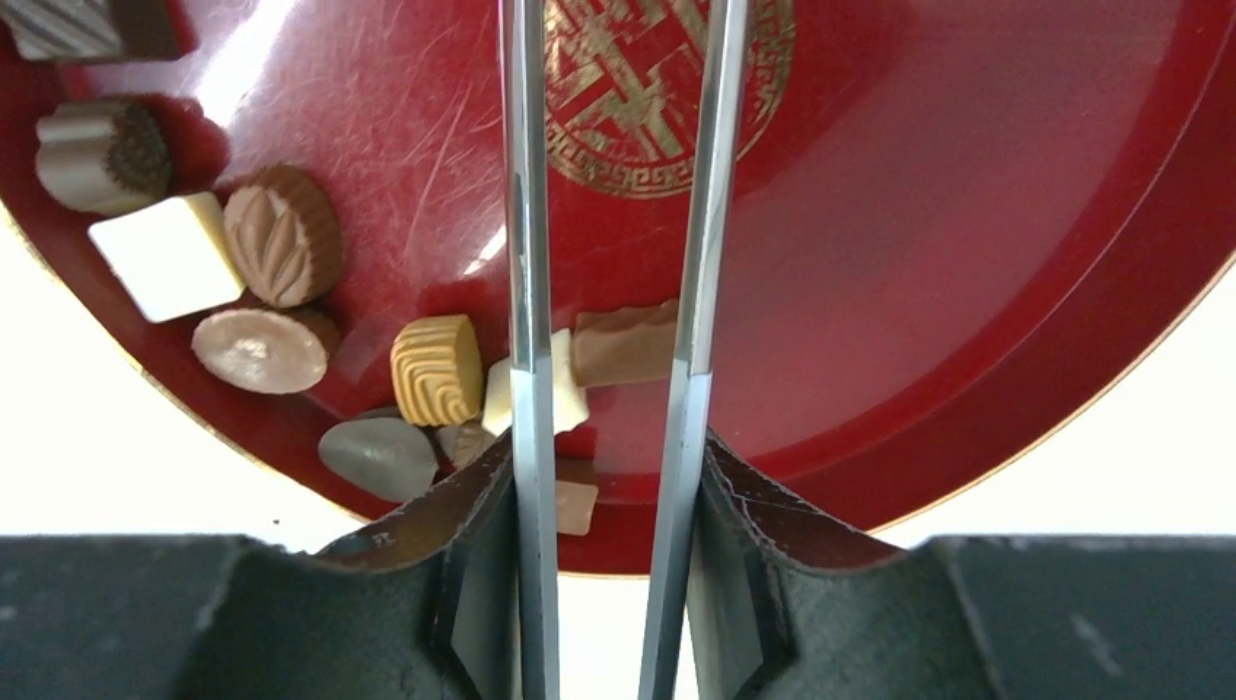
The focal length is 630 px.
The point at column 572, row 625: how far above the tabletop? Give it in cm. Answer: 0cm
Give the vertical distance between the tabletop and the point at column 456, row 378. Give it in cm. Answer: 3cm
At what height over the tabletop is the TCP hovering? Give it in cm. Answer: 5cm
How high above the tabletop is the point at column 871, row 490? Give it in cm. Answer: 2cm
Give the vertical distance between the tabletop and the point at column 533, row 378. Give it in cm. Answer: 9cm
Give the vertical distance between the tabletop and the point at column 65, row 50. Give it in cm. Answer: 2cm
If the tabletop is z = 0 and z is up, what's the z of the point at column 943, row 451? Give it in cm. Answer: 2cm
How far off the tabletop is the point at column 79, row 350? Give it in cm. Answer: 0cm
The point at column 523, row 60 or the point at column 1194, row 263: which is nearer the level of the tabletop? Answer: The point at column 1194, row 263
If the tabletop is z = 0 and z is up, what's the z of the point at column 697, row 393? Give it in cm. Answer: 9cm
